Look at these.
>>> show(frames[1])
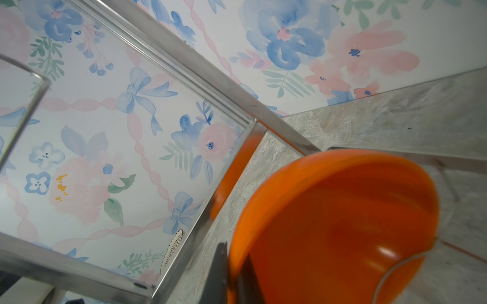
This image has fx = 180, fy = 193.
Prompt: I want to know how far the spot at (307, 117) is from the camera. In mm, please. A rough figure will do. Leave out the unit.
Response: 366

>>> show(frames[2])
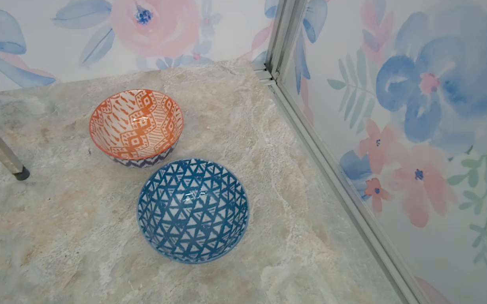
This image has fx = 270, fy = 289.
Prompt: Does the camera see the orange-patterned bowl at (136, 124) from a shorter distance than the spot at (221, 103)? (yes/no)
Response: Yes

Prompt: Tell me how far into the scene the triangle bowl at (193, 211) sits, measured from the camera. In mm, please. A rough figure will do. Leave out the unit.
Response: 314

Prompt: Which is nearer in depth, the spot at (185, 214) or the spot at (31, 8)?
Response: spot at (185, 214)

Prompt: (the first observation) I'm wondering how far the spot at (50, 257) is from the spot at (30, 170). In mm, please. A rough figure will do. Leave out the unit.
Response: 564

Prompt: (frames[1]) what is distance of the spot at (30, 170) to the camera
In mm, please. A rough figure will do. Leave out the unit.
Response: 451

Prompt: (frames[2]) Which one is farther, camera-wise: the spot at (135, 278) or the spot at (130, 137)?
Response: spot at (130, 137)

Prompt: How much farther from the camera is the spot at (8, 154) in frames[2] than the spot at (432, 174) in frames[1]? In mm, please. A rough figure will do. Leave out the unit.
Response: 120

